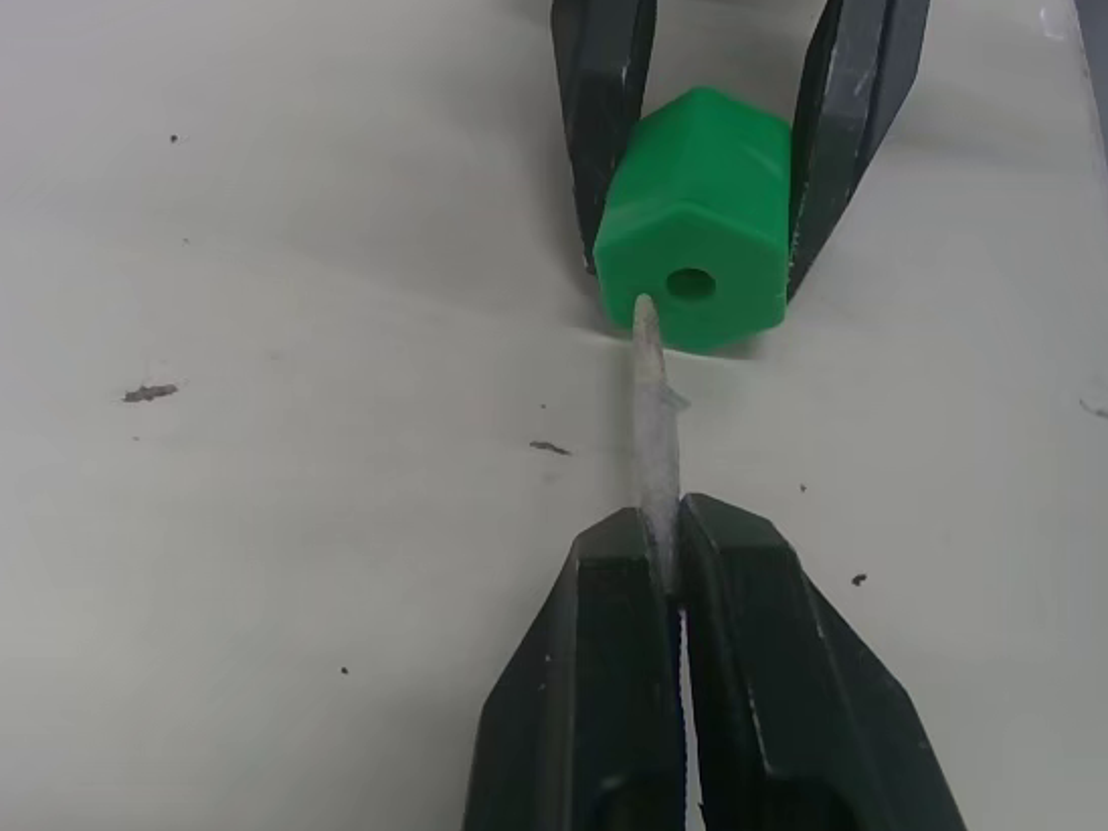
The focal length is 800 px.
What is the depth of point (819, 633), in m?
0.07
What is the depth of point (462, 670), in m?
0.10
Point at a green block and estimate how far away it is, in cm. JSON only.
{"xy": [696, 215], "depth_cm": 10.5}
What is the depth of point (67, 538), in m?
0.10
